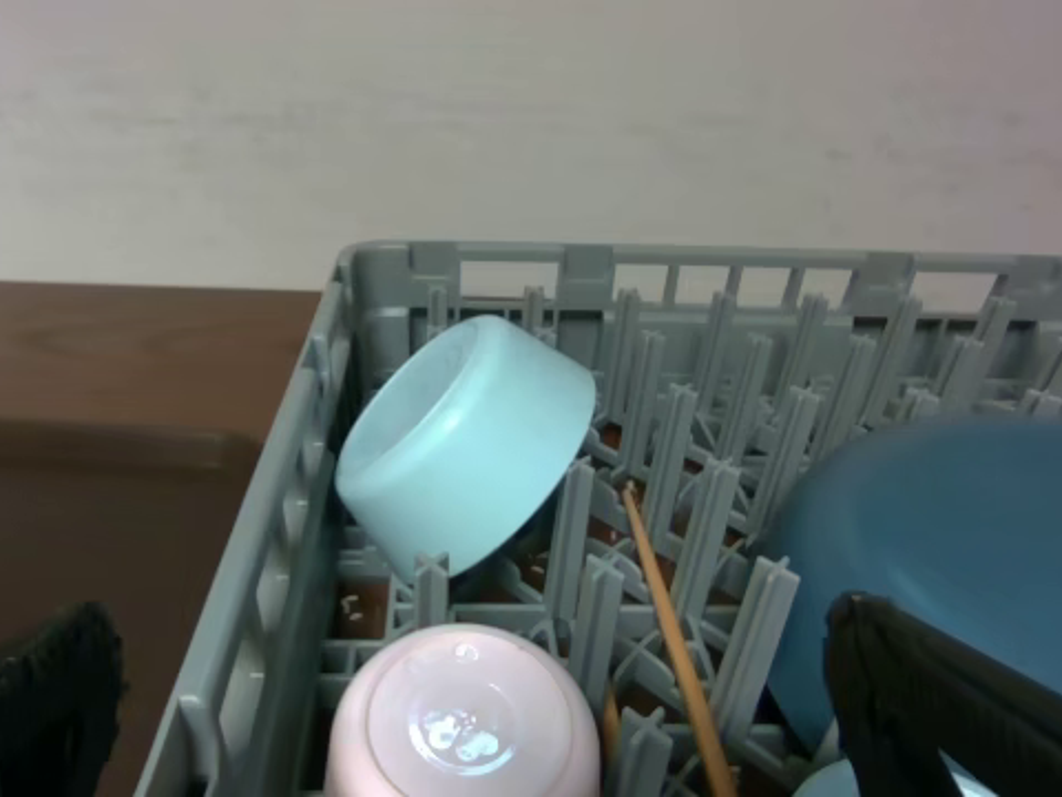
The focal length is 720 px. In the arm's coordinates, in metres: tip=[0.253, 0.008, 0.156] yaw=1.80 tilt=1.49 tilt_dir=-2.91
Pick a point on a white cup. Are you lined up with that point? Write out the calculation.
White cup: pixel (465, 722)
Spot straight below the gripper: below the image
Gap right in the image ≈ 0.002 m
Gap up in the image ≈ 0.032 m
Image right, in the arm's axes = (cos(yaw), sin(yaw)) = (cos(1.80), sin(1.80)) = (-0.227, 0.974)
Image up, in the arm's axes = (-sin(yaw), cos(yaw)) = (-0.974, -0.227)
Move = gap right × image right + gap up × image up = 0.002 × (-0.227, 0.974) + 0.032 × (-0.974, -0.227) = (-0.032, -0.005) m
New position = tip + move = (0.253, 0.008) + (-0.032, -0.005) = (0.221, 0.003) m
Distance to move = √((-0.032)² + (-0.005)²) = 0.032 m
Lined up (within 0.02 m)? 0.032 ≥ 0.02, so no
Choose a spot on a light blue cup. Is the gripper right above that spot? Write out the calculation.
Light blue cup: pixel (465, 439)
Spot straight below the gripper: below the image
Gap right in the image ≈ 0.002 m
Gap up in the image ≈ 0.145 m
Image right, in the arm's axes = (cos(yaw), sin(yaw)) = (cos(1.80), sin(1.80)) = (-0.227, 0.974)
Image up, in the arm's axes = (-sin(yaw), cos(yaw)) = (-0.974, -0.227)
Move = gap right × image right + gap up × image up = 0.002 × (-0.227, 0.974) + 0.145 × (-0.974, -0.227) = (-0.142, -0.031) m
New position = tip + move = (0.253, 0.008) + (-0.142, -0.031) = (0.111, -0.023) m
Distance to move = √((-0.142)² + (-0.031)²) = 0.145 m
Lined up (within 0.02 m)? 0.145 ≥ 0.02, so no
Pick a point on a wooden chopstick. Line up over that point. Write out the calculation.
Wooden chopstick: pixel (691, 687)
Spot straight below the gripper: below the image
Gap right in the image ≈ 0.084 m
Gap up in the image ≈ 0.110 m
Image right, in the arm's axes = (cos(yaw), sin(yaw)) = (cos(1.80), sin(1.80)) = (-0.227, 0.974)
Image up, in the arm's axes = (-sin(yaw), cos(yaw)) = (-0.974, -0.227)
Move = gap right × image right + gap up × image up = 0.084 × (-0.227, 0.974) + 0.110 × (-0.974, -0.227) = (-0.126, 0.057) m
New position = tip + move = (0.253, 0.008) + (-0.126, 0.057) = (0.127, 0.065) m
Distance to move = √((-0.126)² + 0.057²) = 0.138 m
Lined up already (within 0.02 m)? 0.138 ≥ 0.02, so no
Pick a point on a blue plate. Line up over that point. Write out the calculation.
Blue plate: pixel (990, 521)
Spot straight below the gripper: below the image
Gap right in the image ≈ 0.169 m
Gap up in the image ≈ 0.114 m
Image right, in the arm's axes = (cos(yaw), sin(yaw)) = (cos(1.80), sin(1.80)) = (-0.227, 0.974)
Image up, in the arm's axes = (-sin(yaw), cos(yaw)) = (-0.974, -0.227)
Move = gap right × image right + gap up × image up = 0.169 × (-0.227, 0.974) + 0.114 × (-0.974, -0.227) = (-0.149, 0.139) m
New position = tip + move = (0.253, 0.008) + (-0.149, 0.139) = (0.104, 0.147) m
Distance to move = √((-0.149)² + 0.139²) = 0.204 m
Lined up already (within 0.02 m)? 0.204 ≥ 0.02, so no
